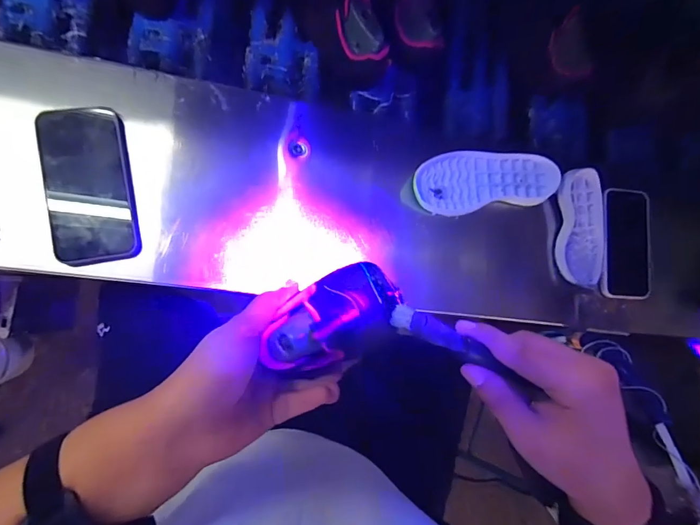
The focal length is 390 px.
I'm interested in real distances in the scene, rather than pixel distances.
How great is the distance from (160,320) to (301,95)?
0.384 metres

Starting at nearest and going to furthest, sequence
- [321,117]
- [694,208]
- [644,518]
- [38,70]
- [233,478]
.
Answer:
[644,518] < [233,478] < [38,70] < [694,208] < [321,117]

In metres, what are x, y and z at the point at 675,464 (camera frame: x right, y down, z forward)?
(0.314, 0.196, 0.383)

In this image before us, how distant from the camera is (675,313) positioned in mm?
482

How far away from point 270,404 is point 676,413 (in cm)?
55.8

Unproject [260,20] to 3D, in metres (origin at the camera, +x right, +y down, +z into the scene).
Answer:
(-0.121, -0.325, 0.523)

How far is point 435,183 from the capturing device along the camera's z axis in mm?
505

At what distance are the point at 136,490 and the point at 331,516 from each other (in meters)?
0.165

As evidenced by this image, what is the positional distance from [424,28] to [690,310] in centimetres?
46.5

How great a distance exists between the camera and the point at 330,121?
676 mm

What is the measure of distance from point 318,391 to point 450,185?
34.4 centimetres

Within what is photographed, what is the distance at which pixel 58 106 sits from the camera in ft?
1.392

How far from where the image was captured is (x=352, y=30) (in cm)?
47.8

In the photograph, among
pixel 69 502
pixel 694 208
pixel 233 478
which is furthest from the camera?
pixel 694 208

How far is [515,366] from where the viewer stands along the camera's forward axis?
0.259 meters

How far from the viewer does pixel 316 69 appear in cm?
53.2

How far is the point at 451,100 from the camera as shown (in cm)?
57.8

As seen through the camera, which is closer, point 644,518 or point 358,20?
point 644,518

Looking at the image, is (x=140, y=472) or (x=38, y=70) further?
(x=38, y=70)

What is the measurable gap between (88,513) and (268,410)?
4.62 inches

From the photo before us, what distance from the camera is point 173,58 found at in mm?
491

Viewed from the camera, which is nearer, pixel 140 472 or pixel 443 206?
pixel 140 472

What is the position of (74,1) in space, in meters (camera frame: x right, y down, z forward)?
(-0.336, -0.319, 0.473)
